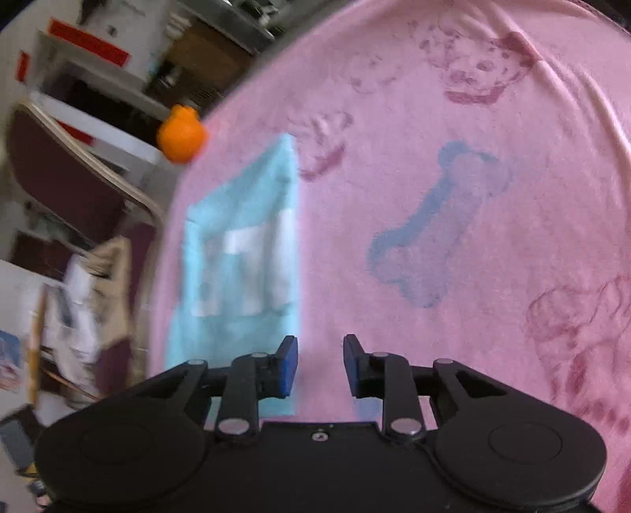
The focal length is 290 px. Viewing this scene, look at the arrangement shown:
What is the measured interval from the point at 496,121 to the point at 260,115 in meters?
0.336

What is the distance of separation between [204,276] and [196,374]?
256 millimetres

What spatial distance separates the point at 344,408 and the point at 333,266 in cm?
9.8

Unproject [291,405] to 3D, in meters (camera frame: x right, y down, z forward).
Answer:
(-0.022, 0.097, 0.197)

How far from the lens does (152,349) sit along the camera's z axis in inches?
16.06

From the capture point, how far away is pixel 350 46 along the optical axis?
0.294 metres

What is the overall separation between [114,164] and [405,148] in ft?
13.258

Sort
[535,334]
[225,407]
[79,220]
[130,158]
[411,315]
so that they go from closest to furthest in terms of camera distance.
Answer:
1. [225,407]
2. [535,334]
3. [411,315]
4. [79,220]
5. [130,158]

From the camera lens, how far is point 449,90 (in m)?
0.183

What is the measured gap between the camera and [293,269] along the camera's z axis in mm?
233

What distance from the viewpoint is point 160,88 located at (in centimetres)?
185.5

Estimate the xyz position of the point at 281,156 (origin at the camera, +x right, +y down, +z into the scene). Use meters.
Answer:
(-0.041, -0.118, 0.282)

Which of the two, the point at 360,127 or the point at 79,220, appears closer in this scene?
the point at 360,127

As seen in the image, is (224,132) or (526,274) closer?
(526,274)

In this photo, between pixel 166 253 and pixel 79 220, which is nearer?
pixel 166 253

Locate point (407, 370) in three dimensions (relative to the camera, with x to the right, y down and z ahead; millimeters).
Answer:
(26, 30, 83)

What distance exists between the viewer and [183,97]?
1963 mm

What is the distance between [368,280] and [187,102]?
2.634m

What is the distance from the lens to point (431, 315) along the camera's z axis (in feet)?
0.502

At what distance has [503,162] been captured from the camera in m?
0.146

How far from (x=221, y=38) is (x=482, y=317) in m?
2.307

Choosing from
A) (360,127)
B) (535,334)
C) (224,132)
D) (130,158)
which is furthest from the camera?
(130,158)

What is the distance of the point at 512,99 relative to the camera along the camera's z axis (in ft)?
0.481
